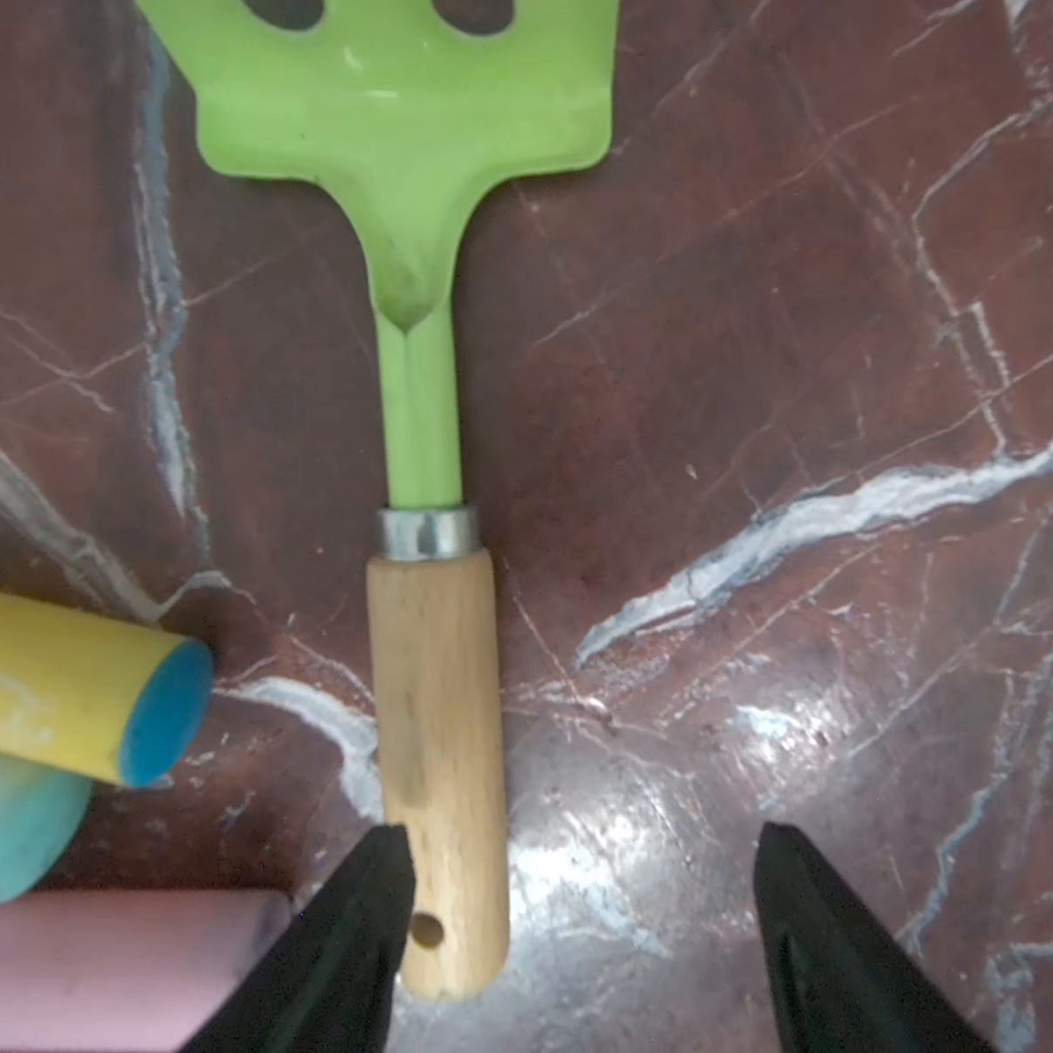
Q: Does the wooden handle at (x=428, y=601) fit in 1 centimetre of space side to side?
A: no
